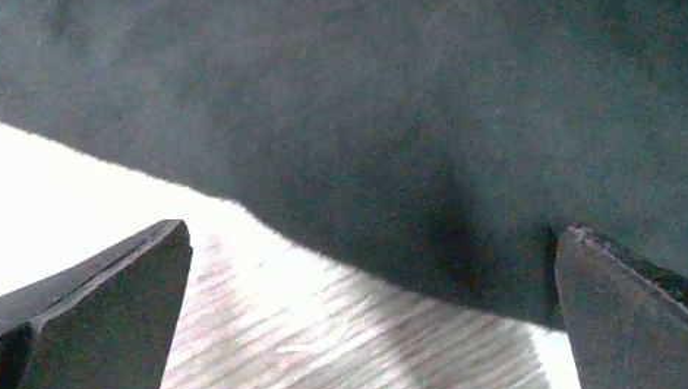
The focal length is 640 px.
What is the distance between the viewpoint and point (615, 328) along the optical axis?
0.11 m

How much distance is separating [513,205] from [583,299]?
3.9 cm

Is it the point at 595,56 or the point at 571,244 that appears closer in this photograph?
the point at 571,244

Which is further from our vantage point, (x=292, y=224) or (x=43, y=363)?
(x=292, y=224)

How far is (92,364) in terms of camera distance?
0.10m

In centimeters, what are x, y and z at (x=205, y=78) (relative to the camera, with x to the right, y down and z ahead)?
(-3.6, -3.1, 16.9)

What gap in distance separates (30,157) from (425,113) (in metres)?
0.12

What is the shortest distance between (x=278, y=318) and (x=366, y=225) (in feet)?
0.12

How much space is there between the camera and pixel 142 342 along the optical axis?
126 millimetres

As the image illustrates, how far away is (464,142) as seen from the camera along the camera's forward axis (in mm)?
165

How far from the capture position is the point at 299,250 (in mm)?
180

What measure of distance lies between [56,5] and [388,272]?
0.376 ft

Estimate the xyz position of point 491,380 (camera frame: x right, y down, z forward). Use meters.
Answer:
(0.039, 0.049, 0.167)

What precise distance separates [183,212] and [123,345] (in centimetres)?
7.1

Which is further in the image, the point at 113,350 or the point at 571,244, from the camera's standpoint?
the point at 571,244

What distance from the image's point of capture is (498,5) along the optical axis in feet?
0.55

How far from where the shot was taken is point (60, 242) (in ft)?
0.60

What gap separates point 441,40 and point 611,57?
0.04 metres

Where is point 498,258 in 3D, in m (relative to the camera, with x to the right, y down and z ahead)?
(0.041, 0.017, 0.165)

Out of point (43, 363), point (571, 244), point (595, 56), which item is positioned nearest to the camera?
point (43, 363)

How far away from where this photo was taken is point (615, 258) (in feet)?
0.38

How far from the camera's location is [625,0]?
0.533ft

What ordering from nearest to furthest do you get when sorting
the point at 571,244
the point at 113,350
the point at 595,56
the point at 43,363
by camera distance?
the point at 43,363 < the point at 113,350 < the point at 571,244 < the point at 595,56
